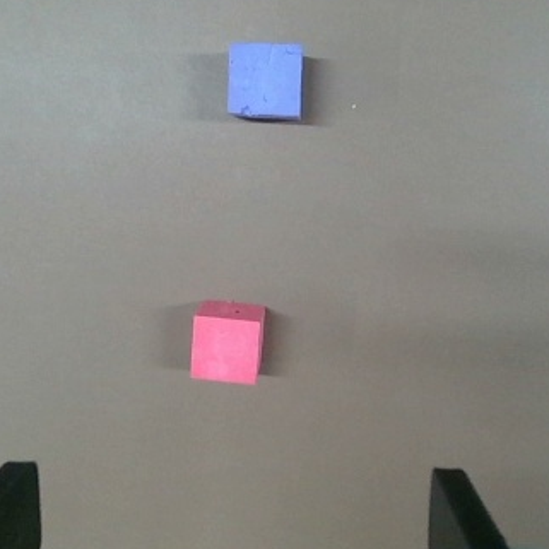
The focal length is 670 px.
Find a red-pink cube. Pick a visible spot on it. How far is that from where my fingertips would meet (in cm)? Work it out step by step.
Where the fingertips would meet: pixel (235, 505), depth ≈ 16.4 cm
Red-pink cube: pixel (228, 329), depth ≈ 59.2 cm
Forward = object depth - fingertip depth = 59.2 - 16.4 = 42.8 cm
Right of the fingertips ≈ -3.3 cm
Down from the fingertips ≈ 0.4 cm
Total distance = sqrt(forward^2 + right^2 + down^2) = sqrt(42.8^2 + (-3.3)^2 + 0.4^2) = 42.9 cm
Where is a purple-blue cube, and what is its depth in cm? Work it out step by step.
Pixel: (265, 69)
Opposite edges: (265, 43), (265, 118)
Apparent size = 118 - 43 = 75 px
Actual size ≈ 6.2 cm
Distance from the camera = focal length * actual size / apparent size = 670 * 6.2 / 75 = 55.4 cm
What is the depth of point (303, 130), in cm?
61.9
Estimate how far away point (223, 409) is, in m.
0.664
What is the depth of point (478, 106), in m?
0.609
